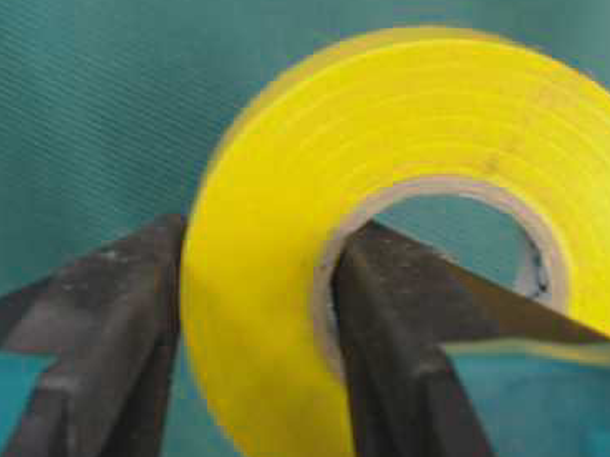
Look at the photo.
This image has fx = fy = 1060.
From the viewpoint of this photo, the point at (400, 308) is 11.1 cm away.
The z-distance from the camera to the point at (241, 95) is 22.8 cm.
The distance from the camera to the point at (135, 126) is 22.7 cm.
The segment joining the point at (80, 40) and the point at (400, 308) has a length of 13.4 cm.
